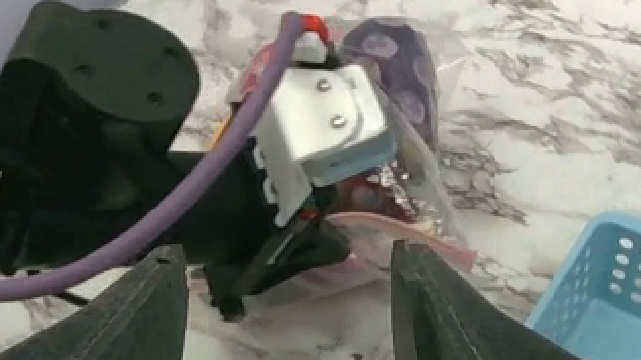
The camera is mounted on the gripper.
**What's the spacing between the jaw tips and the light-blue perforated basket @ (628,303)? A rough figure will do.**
44 cm.

